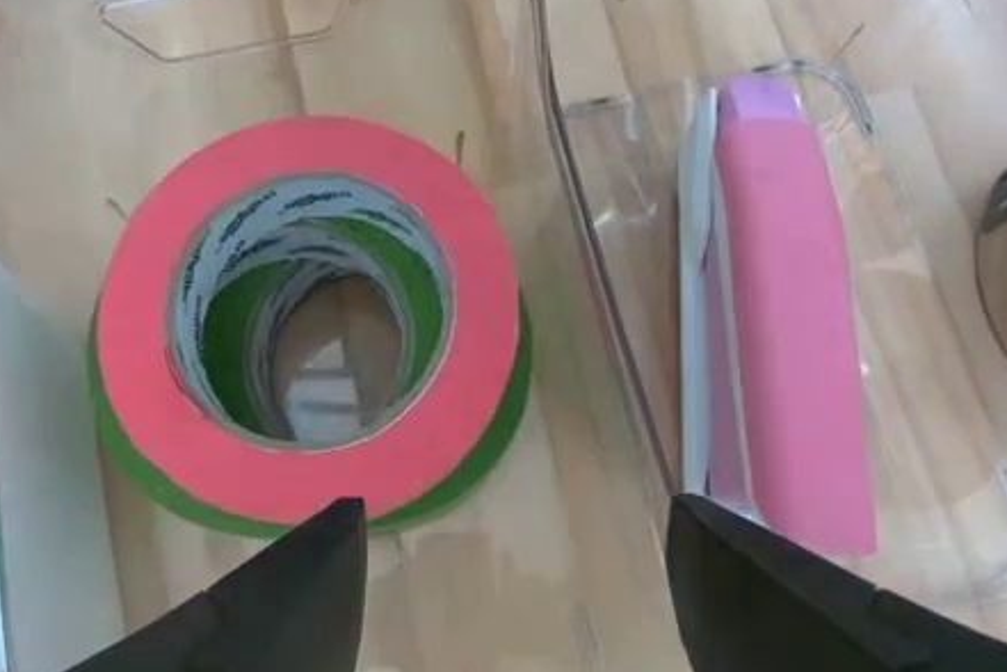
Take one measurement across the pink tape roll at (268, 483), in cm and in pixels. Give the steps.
True size ≈ 11.6 cm
Edges: (98, 335), (515, 303)
Apparent size = √((515 - 98)² + (335 - 303)²) = 418 px
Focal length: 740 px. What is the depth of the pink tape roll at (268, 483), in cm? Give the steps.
Distance from the camera = focal length × true size / apparent size = 740 × 11.6 / 418 = 20.5 cm
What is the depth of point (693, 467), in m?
0.264
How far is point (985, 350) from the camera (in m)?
0.290
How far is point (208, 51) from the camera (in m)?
0.313
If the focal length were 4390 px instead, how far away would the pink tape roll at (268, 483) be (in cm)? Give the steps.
Distance from the camera = focal length × true size / apparent size = 4390 × 11.6 / 418 = 121.8 cm
